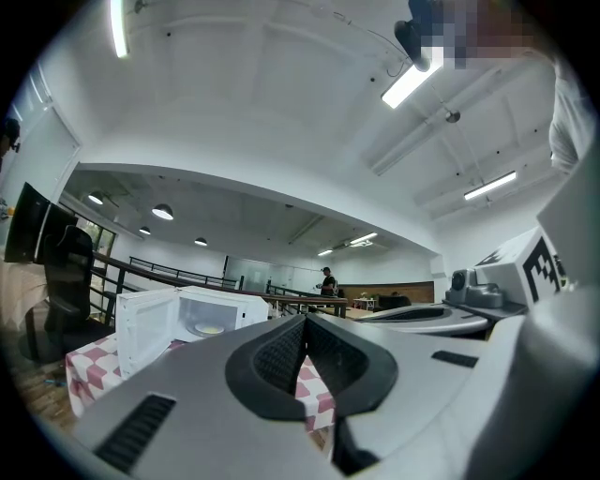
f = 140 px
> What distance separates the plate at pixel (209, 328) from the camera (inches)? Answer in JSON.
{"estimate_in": 23.5}
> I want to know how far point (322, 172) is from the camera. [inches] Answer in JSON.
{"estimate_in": 80.8}
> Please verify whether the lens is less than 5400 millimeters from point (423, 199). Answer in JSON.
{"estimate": true}
